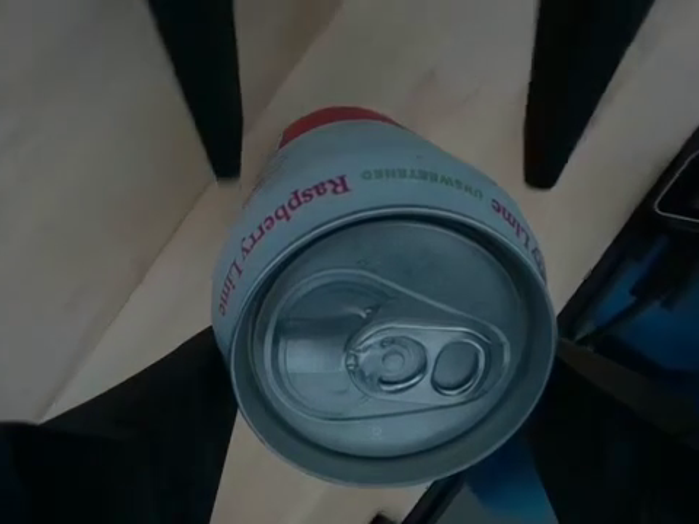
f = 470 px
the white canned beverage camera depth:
3.1 in
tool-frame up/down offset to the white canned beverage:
0.8 in up
